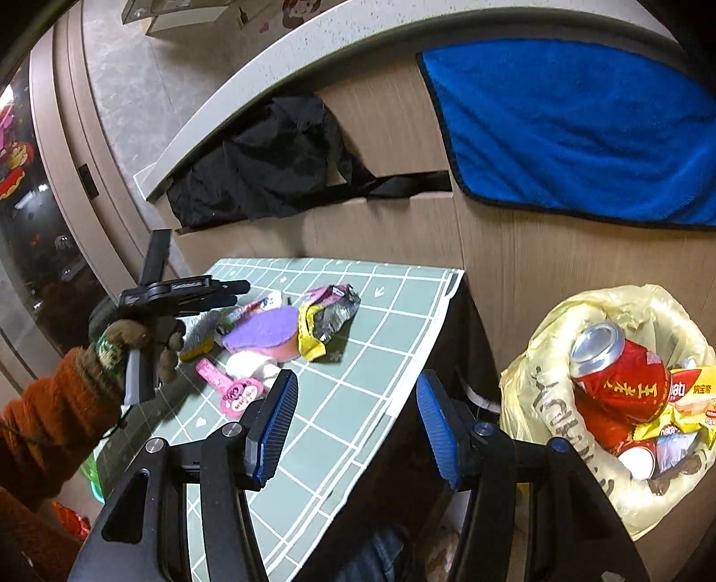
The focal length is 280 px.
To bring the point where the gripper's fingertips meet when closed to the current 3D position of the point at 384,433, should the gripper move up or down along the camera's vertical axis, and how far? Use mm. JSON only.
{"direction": "down", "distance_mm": 65}

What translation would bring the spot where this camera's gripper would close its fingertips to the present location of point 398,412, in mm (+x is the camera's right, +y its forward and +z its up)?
(33, 79, -52)

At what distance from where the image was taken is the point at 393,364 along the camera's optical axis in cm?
24.8

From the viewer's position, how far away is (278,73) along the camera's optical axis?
228 mm

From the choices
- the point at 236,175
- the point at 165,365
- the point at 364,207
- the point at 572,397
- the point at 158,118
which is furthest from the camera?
the point at 158,118

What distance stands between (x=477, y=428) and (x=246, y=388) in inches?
9.46

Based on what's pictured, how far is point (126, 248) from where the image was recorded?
70.1 cm

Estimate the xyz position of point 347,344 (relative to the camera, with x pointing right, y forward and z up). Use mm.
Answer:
(-9, 286, -44)

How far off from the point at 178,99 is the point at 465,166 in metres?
1.102

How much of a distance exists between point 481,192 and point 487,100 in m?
0.094

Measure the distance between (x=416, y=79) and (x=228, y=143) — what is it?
1.046 ft

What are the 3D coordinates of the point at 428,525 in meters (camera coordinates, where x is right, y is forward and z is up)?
(0.161, 0.451, -0.497)

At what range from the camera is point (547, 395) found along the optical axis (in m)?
0.160

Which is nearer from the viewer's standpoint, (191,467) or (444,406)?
(191,467)

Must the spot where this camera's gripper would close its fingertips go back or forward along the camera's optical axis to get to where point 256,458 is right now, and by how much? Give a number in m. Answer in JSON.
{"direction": "back", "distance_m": 0.063}

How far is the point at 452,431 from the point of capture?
0.245ft

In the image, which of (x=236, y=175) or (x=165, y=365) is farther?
(x=236, y=175)

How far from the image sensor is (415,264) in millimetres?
357

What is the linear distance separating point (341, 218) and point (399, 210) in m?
0.094

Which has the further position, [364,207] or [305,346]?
[364,207]

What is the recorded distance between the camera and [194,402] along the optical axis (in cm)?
28.5

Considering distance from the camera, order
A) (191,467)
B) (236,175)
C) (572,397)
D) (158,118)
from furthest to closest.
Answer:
1. (158,118)
2. (236,175)
3. (572,397)
4. (191,467)

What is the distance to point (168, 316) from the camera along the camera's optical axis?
10.98 inches

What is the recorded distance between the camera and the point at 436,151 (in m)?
0.242

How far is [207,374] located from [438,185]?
34.7 centimetres

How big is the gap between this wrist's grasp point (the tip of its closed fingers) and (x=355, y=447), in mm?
100

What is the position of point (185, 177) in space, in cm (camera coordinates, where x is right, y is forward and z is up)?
(-39.3, 49.9, 29.1)
